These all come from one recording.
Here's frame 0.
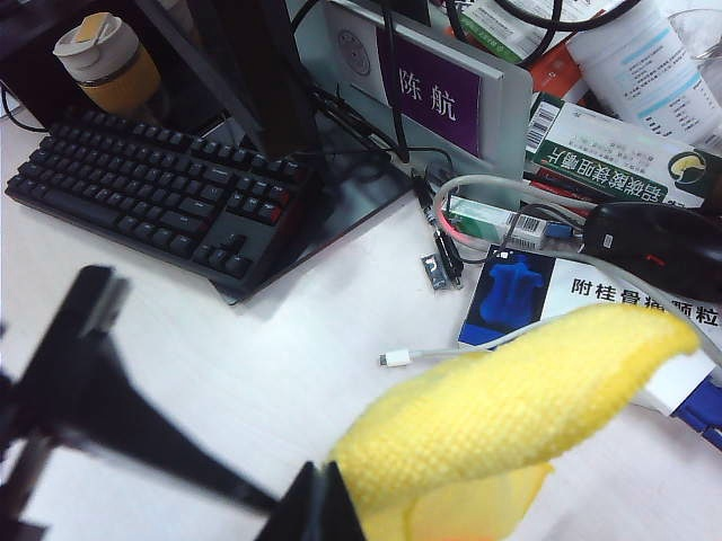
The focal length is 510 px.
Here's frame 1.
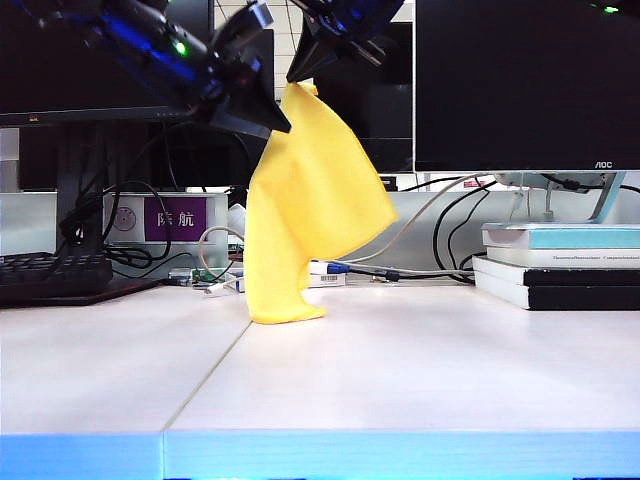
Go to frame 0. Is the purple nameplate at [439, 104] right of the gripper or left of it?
right
